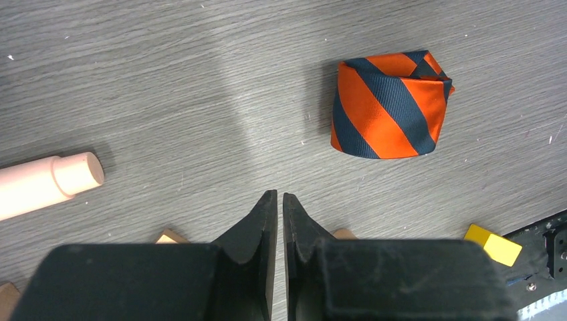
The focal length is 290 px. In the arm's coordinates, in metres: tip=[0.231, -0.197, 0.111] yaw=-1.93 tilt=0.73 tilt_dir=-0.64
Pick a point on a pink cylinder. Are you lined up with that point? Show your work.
Pink cylinder: pixel (40, 183)
Where the gripper would land, going straight down: (250, 163)
Error right in the image ≈ -0.139 m
Error up in the image ≈ -0.003 m
Image right, in the arm's axes = (cos(yaw), sin(yaw)) = (cos(-1.93), sin(-1.93)) = (-0.352, -0.936)
Image up, in the arm's axes = (-sin(yaw), cos(yaw)) = (0.936, -0.352)
Move = error right · image right + error up · image up = -0.139 · (-0.352, -0.936) + (-0.003) · (0.936, -0.352) = (0.046, 0.131) m
New position = tip + move = (0.231, -0.197) + (0.046, 0.131) = (0.277, -0.066) m
Distance to move = √(0.046² + 0.131²) = 0.139 m
Lined up (within 0.02 m)? 0.139 ≥ 0.02, so no
